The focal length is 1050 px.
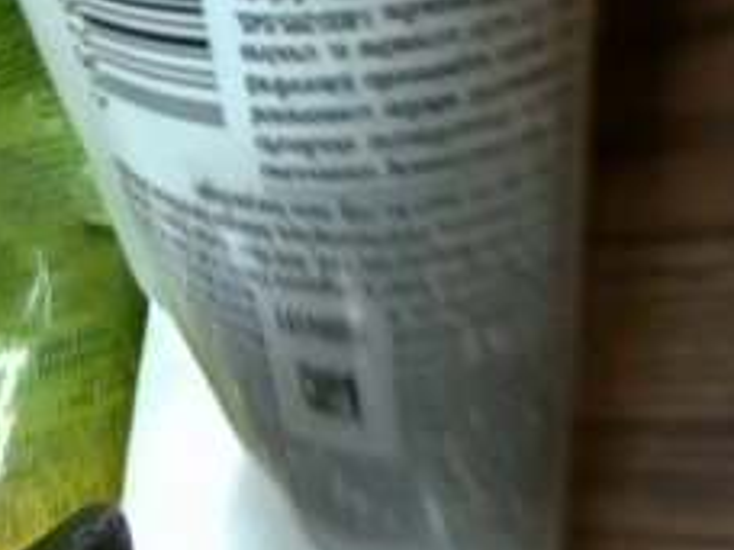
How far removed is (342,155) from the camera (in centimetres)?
7.2

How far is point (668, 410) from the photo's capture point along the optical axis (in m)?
0.112

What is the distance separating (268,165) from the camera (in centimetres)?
7.4

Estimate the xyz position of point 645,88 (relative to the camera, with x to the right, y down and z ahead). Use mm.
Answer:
(26, -17, 94)

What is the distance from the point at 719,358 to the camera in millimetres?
105

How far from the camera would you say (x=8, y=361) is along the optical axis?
5.35 inches

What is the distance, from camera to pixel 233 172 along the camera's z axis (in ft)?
0.246

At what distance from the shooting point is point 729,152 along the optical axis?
0.093 metres

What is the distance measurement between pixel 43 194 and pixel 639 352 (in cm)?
7.3

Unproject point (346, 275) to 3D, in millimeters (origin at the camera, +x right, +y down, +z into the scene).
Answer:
(-1, 0, 79)

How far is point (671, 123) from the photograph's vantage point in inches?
3.73

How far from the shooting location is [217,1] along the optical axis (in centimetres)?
6.6

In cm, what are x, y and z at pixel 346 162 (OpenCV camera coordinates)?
(-0.1, -0.8, 7.3)

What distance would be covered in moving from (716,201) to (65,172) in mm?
77
